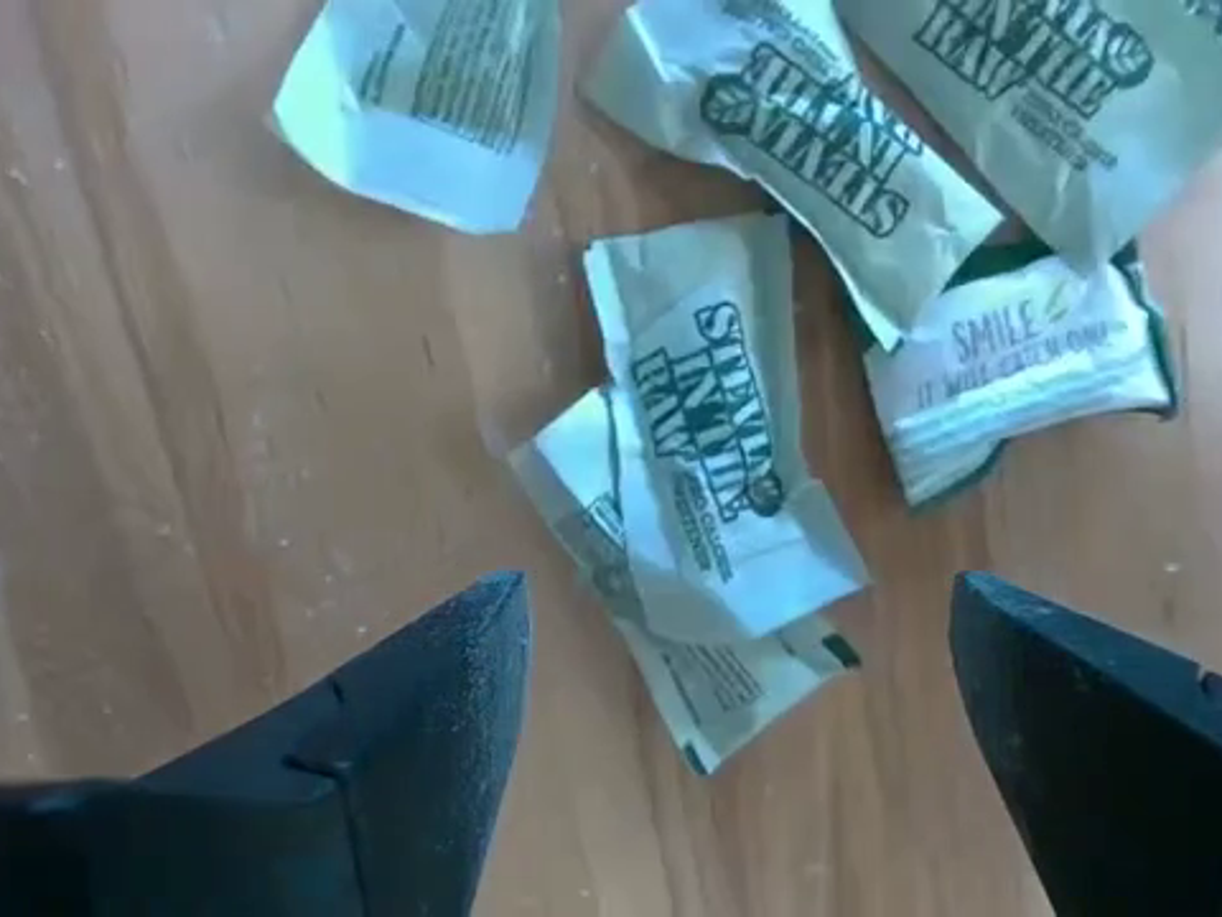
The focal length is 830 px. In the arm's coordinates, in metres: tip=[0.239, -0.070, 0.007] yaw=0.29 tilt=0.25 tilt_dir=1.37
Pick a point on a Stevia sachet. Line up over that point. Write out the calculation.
Stevia sachet: pixel (698, 434)
Spot straight below the gripper: (734, 576)
Offset right in the picture ≈ -0.005 m
Offset up in the picture ≈ 0.020 m
Picture right, in the arm's axes = (cos(yaw), sin(yaw)) = (cos(0.29), sin(0.29)) = (0.958, 0.286)
Picture up, in the arm's axes = (-sin(yaw), cos(yaw)) = (-0.286, 0.958)
Move = offset right × picture right + offset up × picture up = -0.005 × (0.958, 0.286) + 0.020 × (-0.286, 0.958) = (-0.011, 0.018) m
New position = tip + move = (0.239, -0.070) + (-0.011, 0.018) = (0.228, -0.052) m
Distance to move = √((-0.011)² + 0.018²) = 0.021 m
Lined up before the move (within 0.02 m)? 0.021 ≥ 0.02, so no
